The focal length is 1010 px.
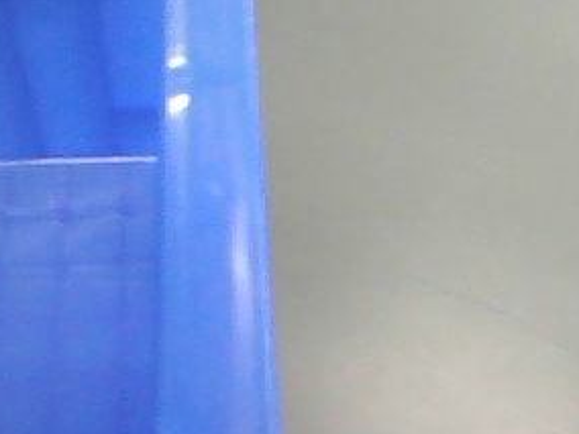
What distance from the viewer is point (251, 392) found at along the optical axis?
4.67 inches

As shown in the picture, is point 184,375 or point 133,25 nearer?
point 184,375

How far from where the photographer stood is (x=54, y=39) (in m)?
0.281

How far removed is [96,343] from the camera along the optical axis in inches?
12.43

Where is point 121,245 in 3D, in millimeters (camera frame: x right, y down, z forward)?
(-56, 10, 335)

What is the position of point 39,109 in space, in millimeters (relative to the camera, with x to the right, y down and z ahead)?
(-77, -33, 310)

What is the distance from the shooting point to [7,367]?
30.0 centimetres

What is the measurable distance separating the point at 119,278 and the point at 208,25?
191 millimetres

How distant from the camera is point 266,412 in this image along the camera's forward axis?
124mm

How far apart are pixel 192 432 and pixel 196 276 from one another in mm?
20

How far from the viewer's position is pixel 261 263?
136mm

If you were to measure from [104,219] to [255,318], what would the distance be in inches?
8.80

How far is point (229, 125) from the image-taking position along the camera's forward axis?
135mm

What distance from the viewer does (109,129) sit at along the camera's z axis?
0.342m

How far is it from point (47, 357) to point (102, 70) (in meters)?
0.092

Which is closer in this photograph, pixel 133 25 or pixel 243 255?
pixel 243 255

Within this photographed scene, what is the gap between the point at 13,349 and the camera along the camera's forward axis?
12.03 inches

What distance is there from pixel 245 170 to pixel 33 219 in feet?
0.725

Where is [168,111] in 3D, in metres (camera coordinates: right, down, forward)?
(-0.019, -0.017, 0.158)

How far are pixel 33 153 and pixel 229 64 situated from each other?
0.660ft
